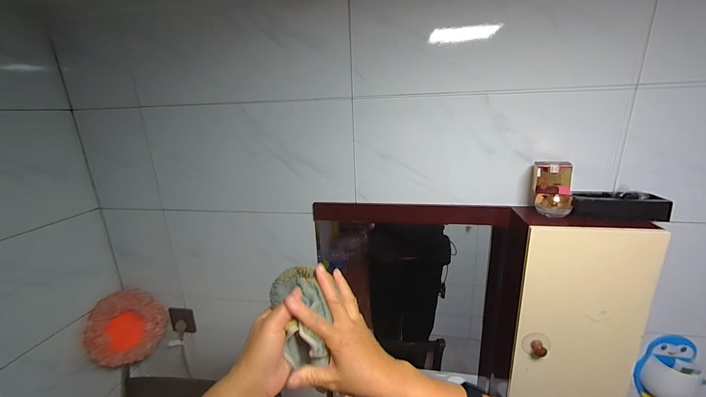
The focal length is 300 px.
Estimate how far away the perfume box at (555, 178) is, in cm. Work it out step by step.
Edges: (533, 177), (572, 177)
Real size ≈ 8.1 cm
Size in the image = 572 - 533 = 39 px
Depth = focal length × real size / size in the image = 300 × 8.1 / 39 = 62.3 cm
